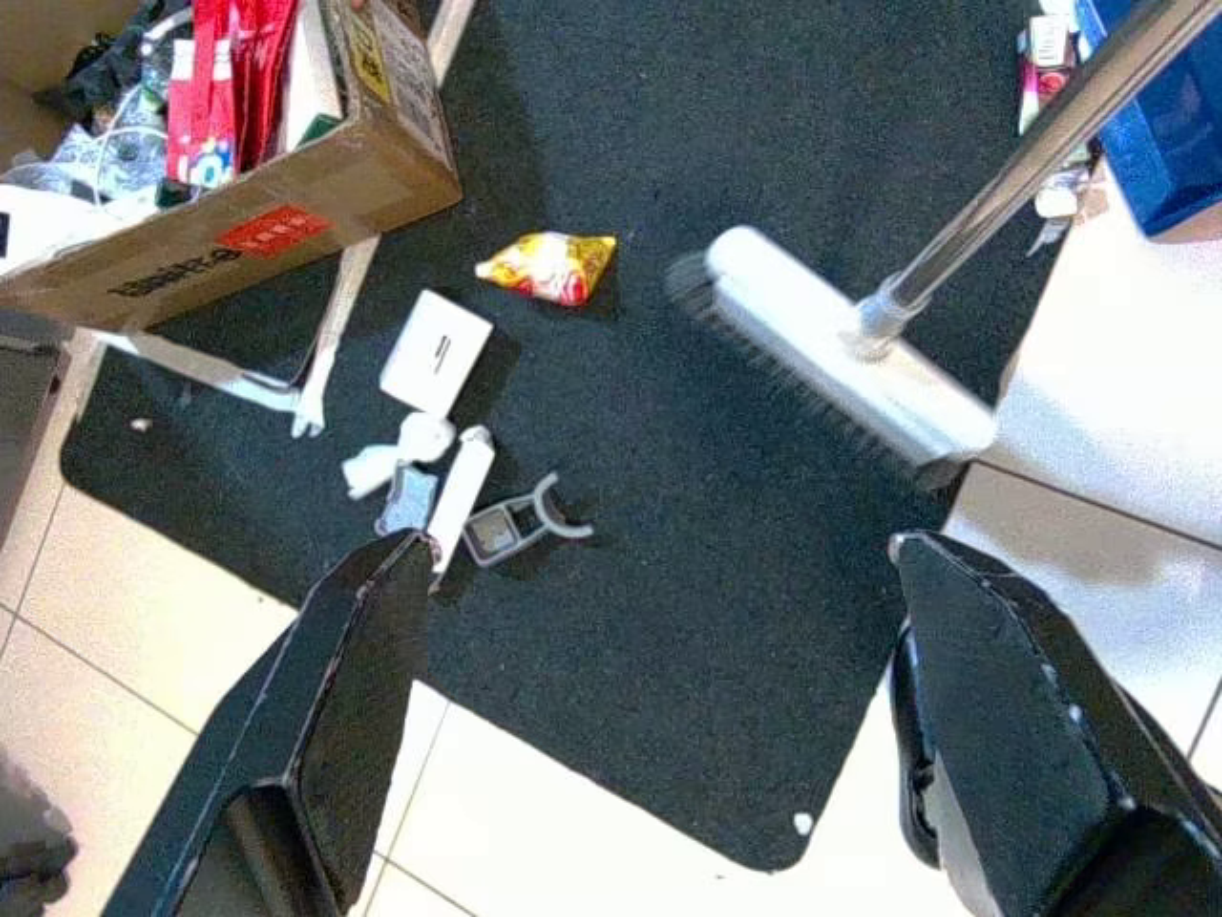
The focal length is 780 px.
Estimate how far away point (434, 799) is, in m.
0.76
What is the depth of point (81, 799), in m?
0.88
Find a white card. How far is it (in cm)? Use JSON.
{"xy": [434, 350], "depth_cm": 72.0}
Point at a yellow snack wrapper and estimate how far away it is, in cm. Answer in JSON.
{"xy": [548, 268], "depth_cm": 71.0}
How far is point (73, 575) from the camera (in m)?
0.91
